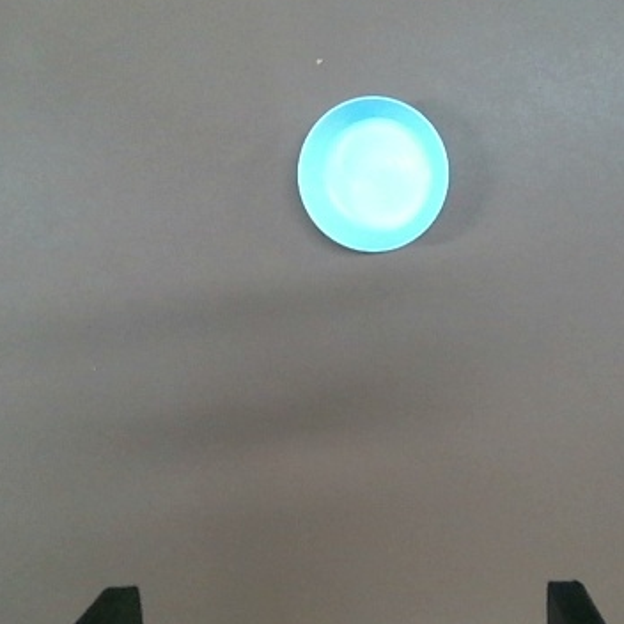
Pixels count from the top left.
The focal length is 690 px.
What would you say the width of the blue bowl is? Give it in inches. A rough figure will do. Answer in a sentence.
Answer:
From the image, the width of the blue bowl is estimated at 5 inches.
